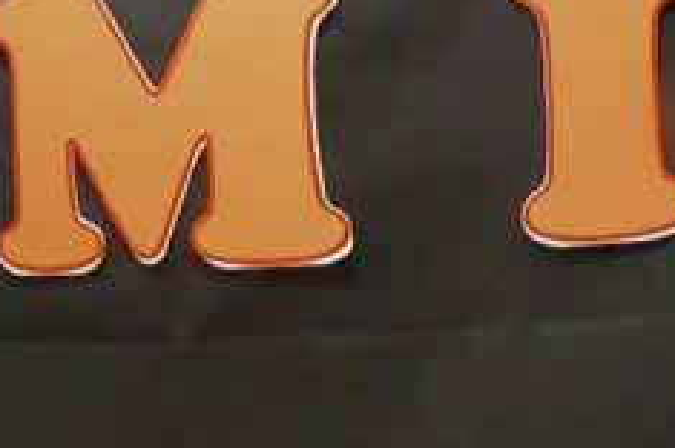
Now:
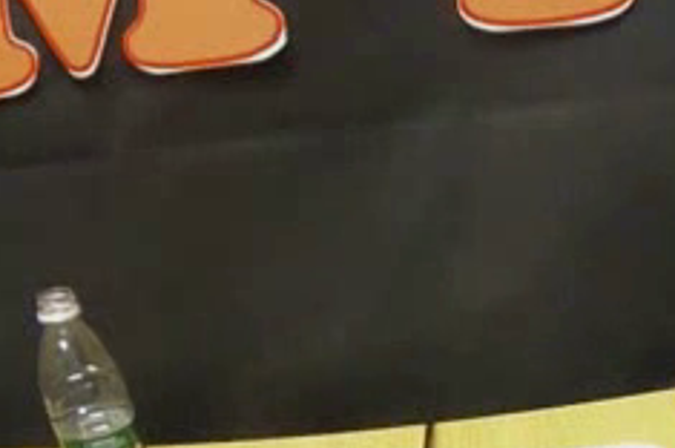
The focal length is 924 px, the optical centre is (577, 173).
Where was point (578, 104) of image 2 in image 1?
[635, 317]
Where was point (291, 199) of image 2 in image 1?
[352, 393]
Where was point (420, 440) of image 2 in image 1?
out of view
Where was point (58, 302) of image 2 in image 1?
out of view
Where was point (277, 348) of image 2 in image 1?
out of view
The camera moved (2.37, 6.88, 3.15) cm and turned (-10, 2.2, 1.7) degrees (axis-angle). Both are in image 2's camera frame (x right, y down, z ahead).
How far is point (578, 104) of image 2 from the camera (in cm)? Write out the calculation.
In image 1: (635, 317)
Lens distortion: too large to triangulate
Estimated depth ≈ 86.3 cm
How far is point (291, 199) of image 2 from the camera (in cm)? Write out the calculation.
In image 1: (352, 393)
Lens distortion: too large to triangulate
Estimated depth ≈ 84.1 cm
